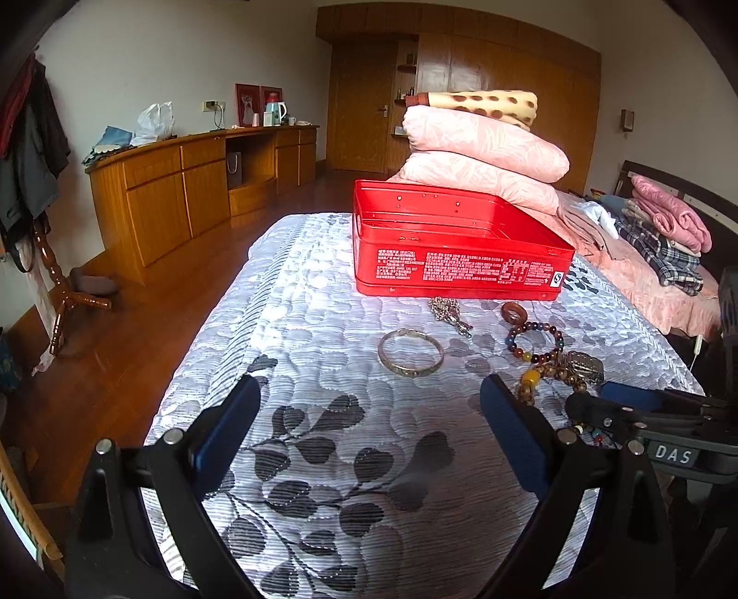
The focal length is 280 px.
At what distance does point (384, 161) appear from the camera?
3646 mm

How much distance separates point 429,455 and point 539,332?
0.580 ft

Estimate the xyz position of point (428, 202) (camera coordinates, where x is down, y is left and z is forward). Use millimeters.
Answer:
(-167, -96, 444)

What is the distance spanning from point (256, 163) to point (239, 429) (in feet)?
8.077

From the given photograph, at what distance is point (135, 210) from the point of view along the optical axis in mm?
959

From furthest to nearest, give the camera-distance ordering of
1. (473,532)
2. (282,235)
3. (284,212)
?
(284,212), (282,235), (473,532)

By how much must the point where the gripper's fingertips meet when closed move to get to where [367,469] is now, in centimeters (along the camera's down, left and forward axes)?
(5.5, 0.2, 0.3)

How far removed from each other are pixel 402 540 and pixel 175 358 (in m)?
1.004

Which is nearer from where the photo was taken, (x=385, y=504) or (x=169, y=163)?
(x=385, y=504)

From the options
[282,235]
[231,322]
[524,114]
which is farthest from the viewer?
[524,114]

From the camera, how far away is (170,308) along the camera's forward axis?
1019 millimetres

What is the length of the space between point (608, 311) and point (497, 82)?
3.515m

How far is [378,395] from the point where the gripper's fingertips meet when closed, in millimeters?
53

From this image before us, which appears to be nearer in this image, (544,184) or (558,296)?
(558,296)

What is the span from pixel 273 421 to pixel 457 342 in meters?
0.153

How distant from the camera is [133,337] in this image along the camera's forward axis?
2.800 ft

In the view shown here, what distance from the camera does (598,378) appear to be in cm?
18.6

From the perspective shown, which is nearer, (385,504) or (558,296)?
(385,504)

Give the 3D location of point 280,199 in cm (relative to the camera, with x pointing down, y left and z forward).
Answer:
(-89.7, 78.6, 227.1)

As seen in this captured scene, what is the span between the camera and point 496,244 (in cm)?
24.7

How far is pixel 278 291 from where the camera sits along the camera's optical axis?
0.867 feet

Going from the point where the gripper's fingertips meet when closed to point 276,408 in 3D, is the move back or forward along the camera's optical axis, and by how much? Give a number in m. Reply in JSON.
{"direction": "forward", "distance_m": 0.030}

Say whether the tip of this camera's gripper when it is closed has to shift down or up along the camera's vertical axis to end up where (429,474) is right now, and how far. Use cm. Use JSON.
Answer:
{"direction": "down", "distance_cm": 5.9}

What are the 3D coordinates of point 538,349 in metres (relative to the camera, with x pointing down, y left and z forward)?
(0.043, -0.151, 0.222)

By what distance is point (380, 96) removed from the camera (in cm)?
314.5

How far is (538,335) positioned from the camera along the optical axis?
239 millimetres

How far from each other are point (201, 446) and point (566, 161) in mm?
1225
